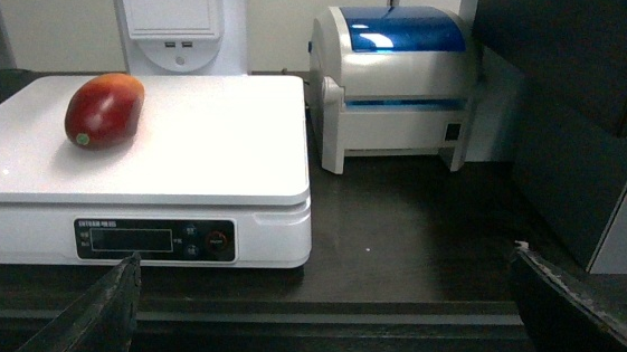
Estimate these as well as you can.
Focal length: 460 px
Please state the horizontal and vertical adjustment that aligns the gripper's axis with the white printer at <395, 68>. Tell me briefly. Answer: You'd move 4.2 inches to the right and 3.2 inches down.
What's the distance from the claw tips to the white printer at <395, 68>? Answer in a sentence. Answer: The Euclidean distance from the gripper fingertips to the white printer at <395, 68> is 16.5 inches.
